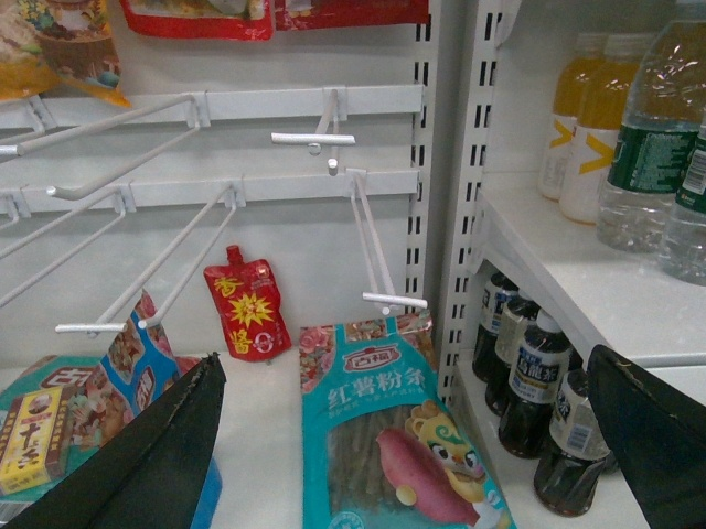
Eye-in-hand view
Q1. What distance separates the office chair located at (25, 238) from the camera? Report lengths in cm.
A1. This image doesn't seem to have an office chair in it.

Q2. Is a red pouch in the frame?
A2. yes

